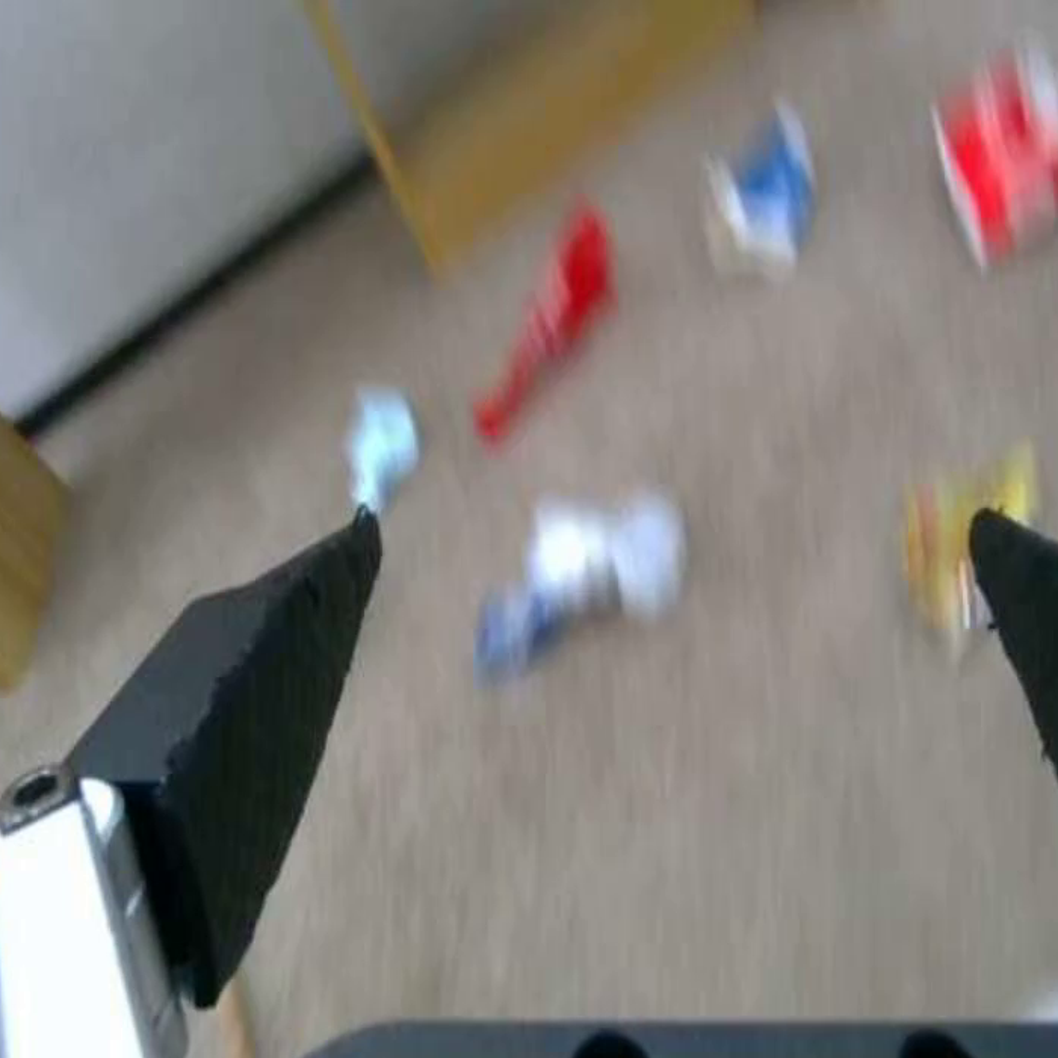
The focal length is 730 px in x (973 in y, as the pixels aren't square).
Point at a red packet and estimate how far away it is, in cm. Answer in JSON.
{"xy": [570, 296], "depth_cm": 77.5}
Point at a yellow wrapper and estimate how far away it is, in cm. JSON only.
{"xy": [943, 508], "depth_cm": 47.2}
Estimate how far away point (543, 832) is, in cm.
49.8
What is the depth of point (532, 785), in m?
0.522
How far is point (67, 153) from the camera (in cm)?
121.6
